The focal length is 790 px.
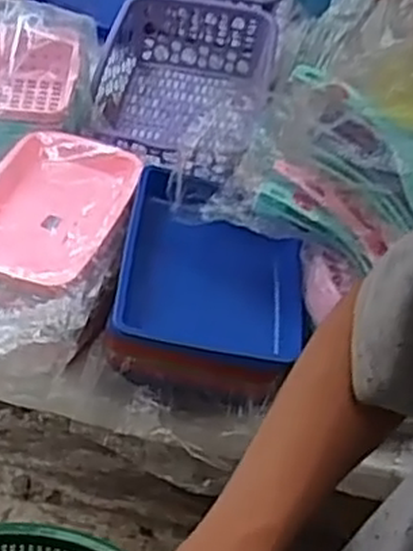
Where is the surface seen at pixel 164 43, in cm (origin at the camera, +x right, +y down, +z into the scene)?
(-9.3, -46.4, 173.2)

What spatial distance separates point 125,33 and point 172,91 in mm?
146

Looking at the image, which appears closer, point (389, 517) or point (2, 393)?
point (389, 517)

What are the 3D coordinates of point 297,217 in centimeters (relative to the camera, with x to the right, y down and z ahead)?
(11.5, -7.2, 109.5)

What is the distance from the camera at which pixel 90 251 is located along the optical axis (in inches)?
45.11

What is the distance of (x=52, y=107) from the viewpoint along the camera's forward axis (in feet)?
4.516

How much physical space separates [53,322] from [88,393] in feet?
0.582

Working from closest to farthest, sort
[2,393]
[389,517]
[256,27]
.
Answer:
[389,517], [2,393], [256,27]

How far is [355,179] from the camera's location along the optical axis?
3.429 feet

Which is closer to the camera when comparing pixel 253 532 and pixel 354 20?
pixel 253 532

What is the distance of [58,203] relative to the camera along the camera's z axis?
1238 mm

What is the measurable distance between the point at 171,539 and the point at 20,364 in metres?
0.591

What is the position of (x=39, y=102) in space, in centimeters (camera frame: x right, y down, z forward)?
(-27.7, -28.1, 134.6)

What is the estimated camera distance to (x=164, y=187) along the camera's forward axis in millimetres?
1224

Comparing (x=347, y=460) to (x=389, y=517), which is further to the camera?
(x=347, y=460)

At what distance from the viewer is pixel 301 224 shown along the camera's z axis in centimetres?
109.9

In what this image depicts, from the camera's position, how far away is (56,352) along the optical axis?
106.9cm

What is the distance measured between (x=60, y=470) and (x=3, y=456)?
0.125 metres

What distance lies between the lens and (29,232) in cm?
119.0

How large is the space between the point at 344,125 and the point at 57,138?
475 mm

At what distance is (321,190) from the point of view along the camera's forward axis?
1.088 metres

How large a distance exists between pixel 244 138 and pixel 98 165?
246 millimetres

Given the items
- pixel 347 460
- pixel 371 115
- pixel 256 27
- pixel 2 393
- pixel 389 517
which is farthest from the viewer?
pixel 256 27
